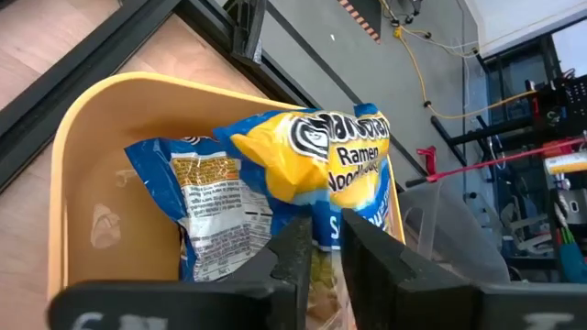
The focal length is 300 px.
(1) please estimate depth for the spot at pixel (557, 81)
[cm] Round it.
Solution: 198 cm
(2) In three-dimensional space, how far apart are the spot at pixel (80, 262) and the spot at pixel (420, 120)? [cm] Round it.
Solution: 273 cm
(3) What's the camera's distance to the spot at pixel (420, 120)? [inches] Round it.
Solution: 101 in
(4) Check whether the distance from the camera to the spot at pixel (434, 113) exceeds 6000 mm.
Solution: nope
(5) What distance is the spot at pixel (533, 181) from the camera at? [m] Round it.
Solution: 3.06 m
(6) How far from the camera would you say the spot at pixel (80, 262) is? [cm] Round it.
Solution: 15 cm
